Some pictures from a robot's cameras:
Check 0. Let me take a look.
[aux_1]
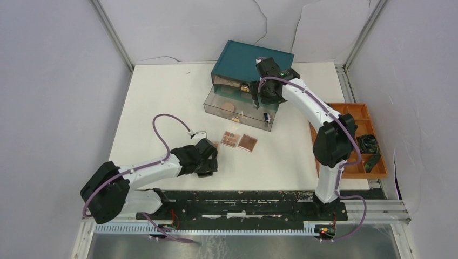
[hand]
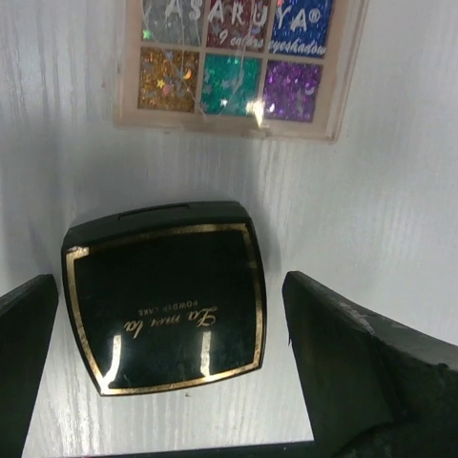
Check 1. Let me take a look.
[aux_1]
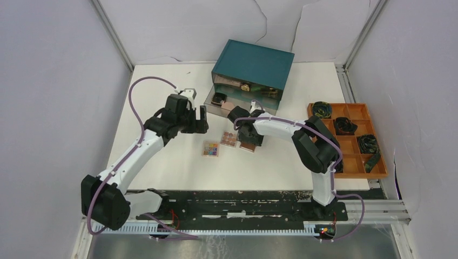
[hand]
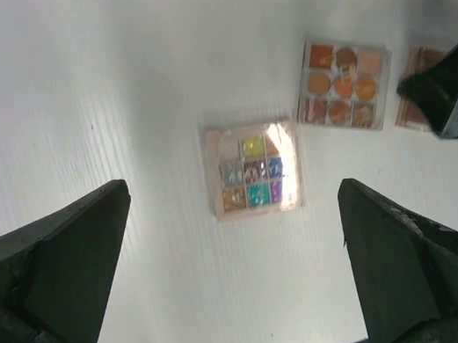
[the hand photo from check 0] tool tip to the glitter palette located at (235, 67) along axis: 3.6 cm
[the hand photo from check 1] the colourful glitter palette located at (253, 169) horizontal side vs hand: Right
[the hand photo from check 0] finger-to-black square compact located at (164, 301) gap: 1.4 cm
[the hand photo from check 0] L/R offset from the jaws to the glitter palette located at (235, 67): Right 2.0 cm
